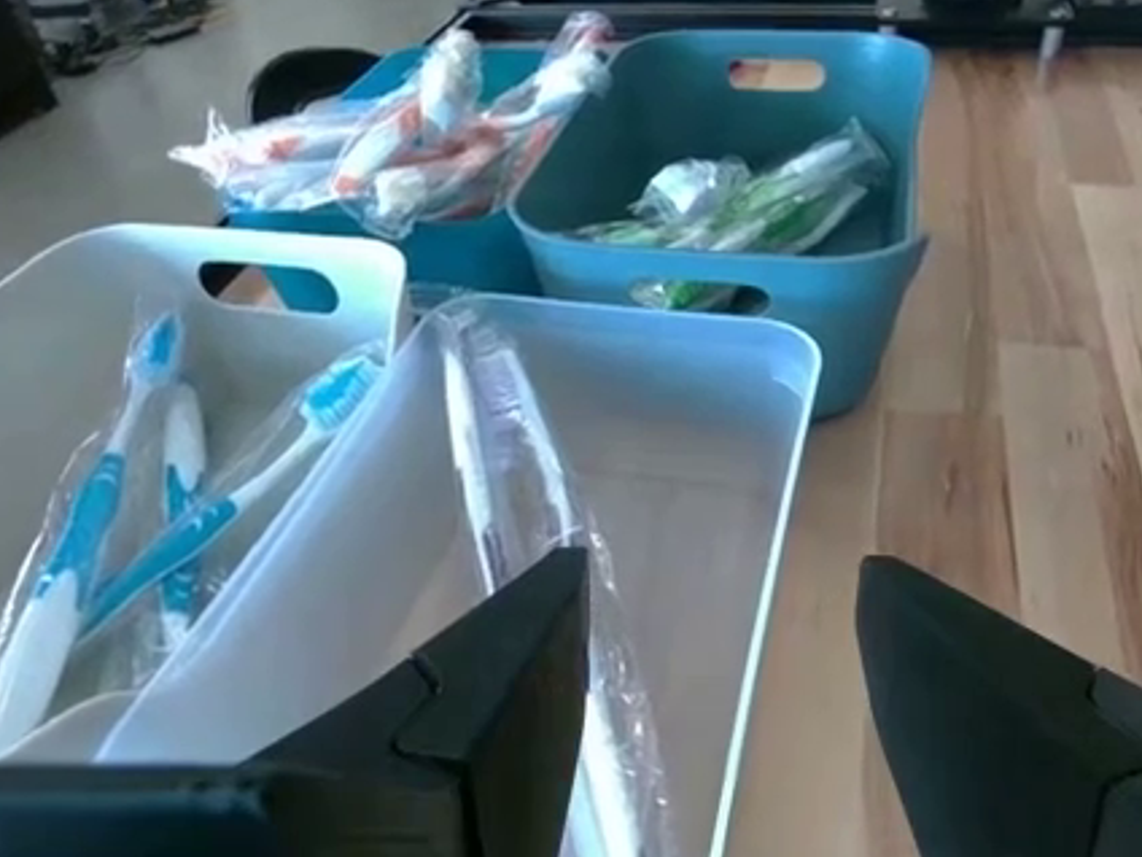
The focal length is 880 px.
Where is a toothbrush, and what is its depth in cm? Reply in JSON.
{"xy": [335, 392], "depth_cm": 27.8}
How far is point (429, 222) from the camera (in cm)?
33.7
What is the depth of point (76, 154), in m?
2.700
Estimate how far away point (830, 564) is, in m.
0.277
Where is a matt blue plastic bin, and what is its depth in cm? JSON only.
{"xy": [672, 114], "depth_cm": 43.5}
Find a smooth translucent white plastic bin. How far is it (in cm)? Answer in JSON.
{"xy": [677, 392], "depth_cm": 29.0}
